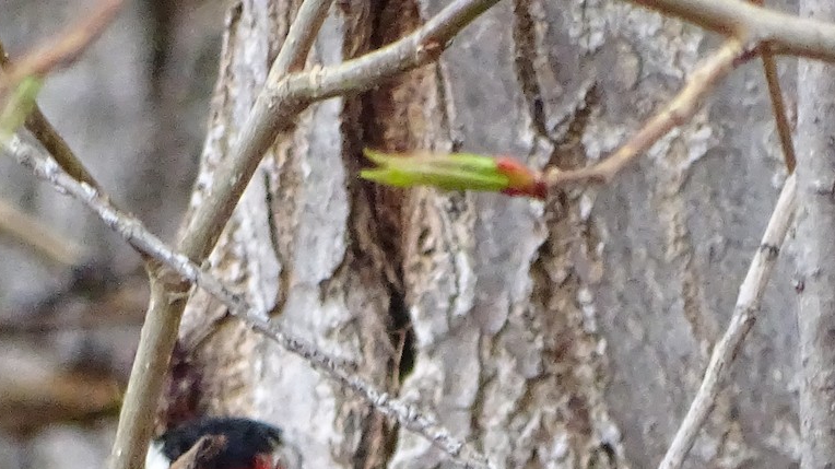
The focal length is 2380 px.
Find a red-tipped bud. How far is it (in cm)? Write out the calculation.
Location: (456, 173)
Edge pixels: (361, 171), (544, 179)
Apparent span = √((544 - 361)² + (179 - 171)²) = 183 px
Actual span ≈ 2.5 cm
Depth = focal length × actual span / apparent span = 2380 × 2.5 / 183 = 32.5 cm
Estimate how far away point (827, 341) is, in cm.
36.4
